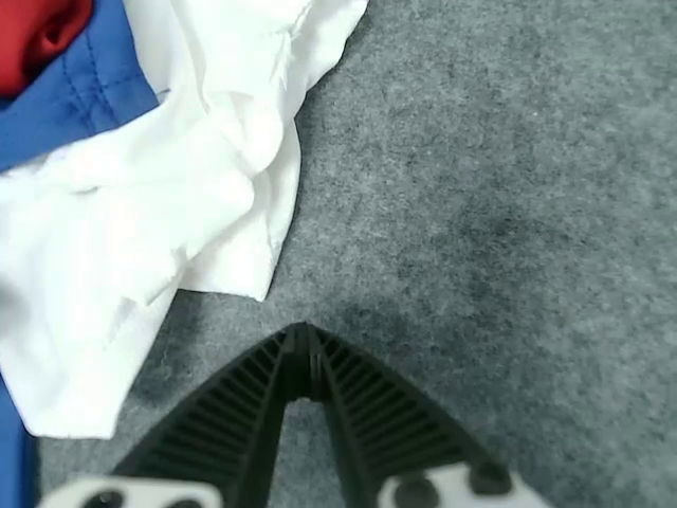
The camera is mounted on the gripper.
### Depth comparison between the point at (389,50) and the point at (501,264): which is farther?
point at (389,50)

### Need depth of the point at (627,457) from the camera. Report lengths in m. Leave out the unit.
0.144

### For the point at (31,388) and the point at (457,83), whose distance to the camera is larger?
point at (457,83)

### Calculate the distance from the point at (457,83) to the point at (31,388). Report lengths in m. Leave out the unit.
0.171

### Work out how far the point at (501,264) is from the point at (51,451). Report lengths in m. Leave out the unit.
0.153

### Let me know the depth of the point at (51,451). Report lengths in m. Leave out the unit.
0.143

### How far from the camera would you say the point at (422,259) is (m)? Leave out the unit.
0.161

### Please estimate how far the point at (422,259) lies from the point at (389,50). Report lengths in m. Leave out the unit.
0.085

